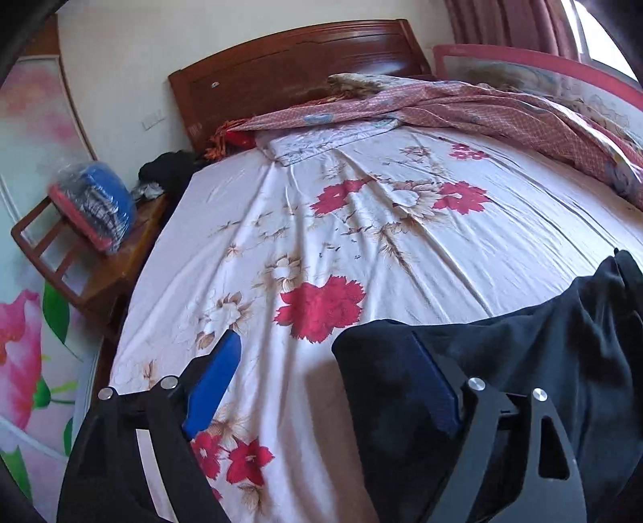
### How far off is the point at (389, 350) from whoever took this picture? Answer in a sentence.
It's roughly 17.0 cm from the lens.

### Is the point at (360, 338) less than 45 cm away from where the picture was taken?
yes

### Depth to the point at (249, 221), please. Answer in a sentence.
The point at (249, 221) sits about 46.4 cm away.

### Identify whichever of the point at (408, 457) and the point at (168, 154) lies farther from the camera. Answer in a sentence.
It would be the point at (168, 154).

### What distance separates the point at (408, 457) from the point at (360, 338)? Answer in a sentence.
It comes to 9.9 cm.

### What is the true 3D distance from the point at (389, 350) to the point at (198, 103)? Tell me briefly.
roughly 169.7 cm

